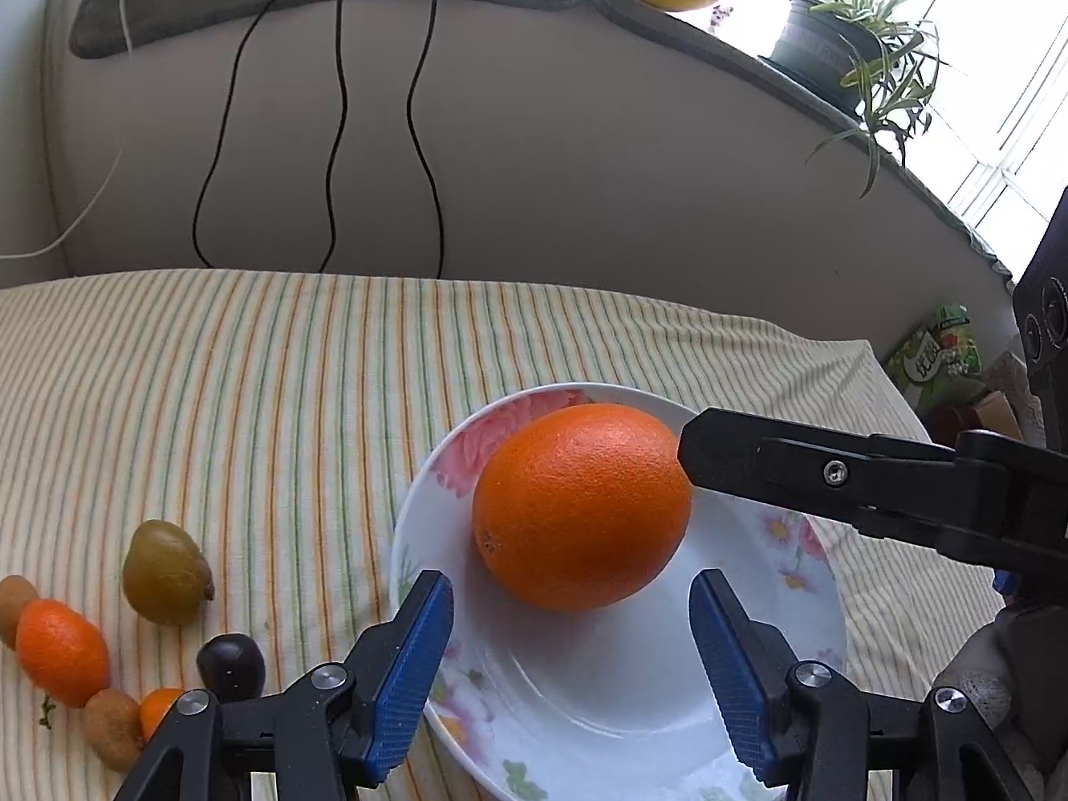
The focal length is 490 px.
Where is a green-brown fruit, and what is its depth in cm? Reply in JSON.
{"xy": [164, 572], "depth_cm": 10.8}
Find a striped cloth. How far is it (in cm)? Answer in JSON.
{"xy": [263, 416], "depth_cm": 17.7}
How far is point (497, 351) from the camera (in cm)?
24.7
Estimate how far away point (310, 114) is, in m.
0.264
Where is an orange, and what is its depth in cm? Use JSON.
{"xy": [580, 507], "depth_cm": 13.5}
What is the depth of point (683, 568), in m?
0.201
